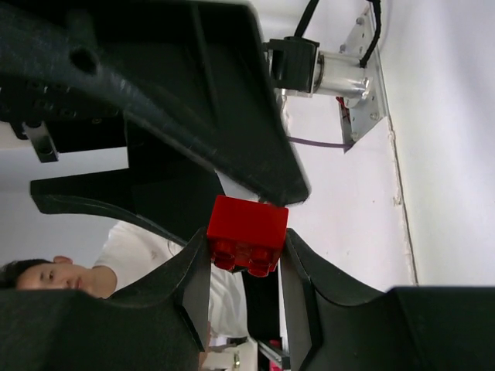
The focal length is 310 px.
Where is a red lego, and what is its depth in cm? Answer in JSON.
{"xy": [246, 229], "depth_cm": 12.5}
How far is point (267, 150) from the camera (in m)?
0.101
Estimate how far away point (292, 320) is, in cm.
10.4
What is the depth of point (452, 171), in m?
0.312
